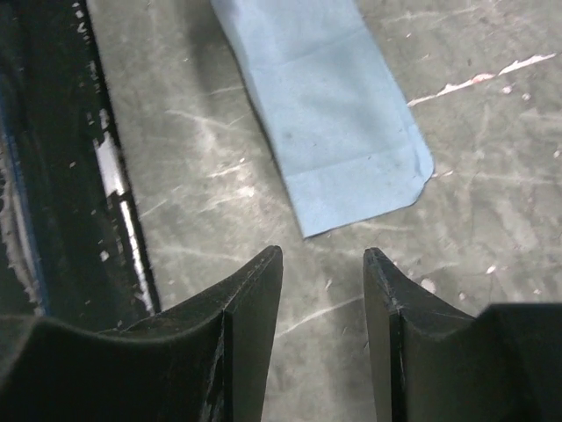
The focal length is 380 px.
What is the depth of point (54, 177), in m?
0.209
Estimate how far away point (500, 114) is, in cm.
17.2
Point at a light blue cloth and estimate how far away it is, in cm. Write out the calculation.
Position in the image: (352, 154)
Opposite edges: (262, 121), (389, 71)
Size in pixels = sqrt((389 - 262)^2 + (121 - 71)^2) = 136 px
Real size: about 6.7 cm
Depth = focal length * real size / size in pixels = 380 * 6.7 / 136 = 18.7 cm
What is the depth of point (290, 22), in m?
0.191
